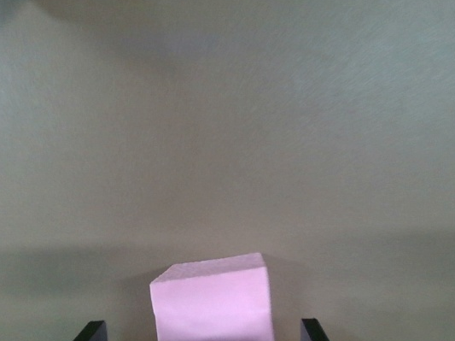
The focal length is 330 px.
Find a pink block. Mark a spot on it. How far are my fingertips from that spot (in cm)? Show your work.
Where the fingertips would meet: at (205, 324), depth ≈ 16.4 cm
Pink block: at (211, 304), depth ≈ 16.6 cm
Forward = object depth - fingertip depth = 16.6 - 16.4 = 0.2 cm
Right of the fingertips ≈ 0.3 cm
Down from the fingertips ≈ -0.9 cm
Total distance = √(forward² + right² + down²) = √(0.2² + 0.3² + (-0.9)²) = 1.0 cm
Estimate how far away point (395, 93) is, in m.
0.207
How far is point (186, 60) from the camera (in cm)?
21.1
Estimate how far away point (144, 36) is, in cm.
21.1
